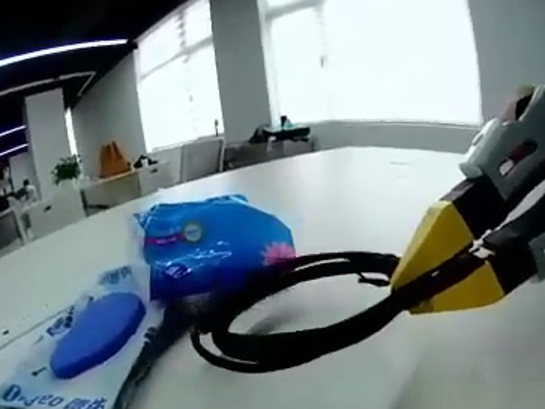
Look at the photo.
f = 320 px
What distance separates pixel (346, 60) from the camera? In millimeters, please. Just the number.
2208
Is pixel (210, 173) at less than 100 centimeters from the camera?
No.
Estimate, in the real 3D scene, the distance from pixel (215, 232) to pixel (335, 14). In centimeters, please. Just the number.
246.5
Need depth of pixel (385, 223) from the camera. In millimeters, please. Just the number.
428
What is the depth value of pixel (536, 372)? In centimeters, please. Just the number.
12.7
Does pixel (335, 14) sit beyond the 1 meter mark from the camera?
Yes.
